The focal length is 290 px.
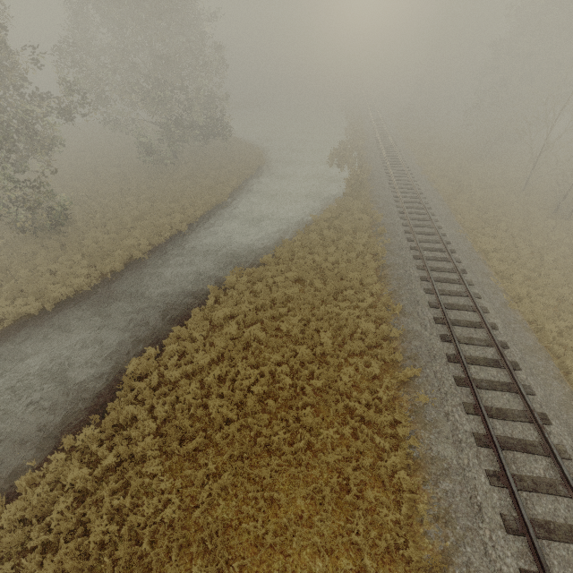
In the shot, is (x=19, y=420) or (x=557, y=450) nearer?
(x=557, y=450)

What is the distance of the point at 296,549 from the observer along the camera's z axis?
707 cm

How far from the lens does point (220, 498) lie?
7.73 m

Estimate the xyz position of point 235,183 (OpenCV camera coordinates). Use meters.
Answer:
(-4.74, -9.53, 26.39)

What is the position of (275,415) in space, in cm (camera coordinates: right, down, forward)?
(-38, 445, 984)

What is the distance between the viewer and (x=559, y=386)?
10.1 metres

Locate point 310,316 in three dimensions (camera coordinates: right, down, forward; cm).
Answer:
(107, 135, 1288)

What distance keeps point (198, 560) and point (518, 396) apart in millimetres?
10657

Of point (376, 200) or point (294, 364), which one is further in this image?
point (376, 200)

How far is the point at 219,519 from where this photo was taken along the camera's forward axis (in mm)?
7660

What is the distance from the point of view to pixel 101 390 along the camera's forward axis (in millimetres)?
10656

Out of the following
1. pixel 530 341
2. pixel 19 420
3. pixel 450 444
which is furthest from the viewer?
pixel 530 341

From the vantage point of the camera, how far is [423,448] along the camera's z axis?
28.2 feet

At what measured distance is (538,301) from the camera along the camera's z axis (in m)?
14.0

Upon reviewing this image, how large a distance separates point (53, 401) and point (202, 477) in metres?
6.60

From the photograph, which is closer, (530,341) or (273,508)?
(273,508)

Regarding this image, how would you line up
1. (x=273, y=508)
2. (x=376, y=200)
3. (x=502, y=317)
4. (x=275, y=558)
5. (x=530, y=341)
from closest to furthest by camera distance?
(x=275, y=558)
(x=273, y=508)
(x=530, y=341)
(x=502, y=317)
(x=376, y=200)

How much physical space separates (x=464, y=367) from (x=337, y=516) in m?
6.60

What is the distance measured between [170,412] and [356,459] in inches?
250

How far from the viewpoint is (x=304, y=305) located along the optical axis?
44.7 ft
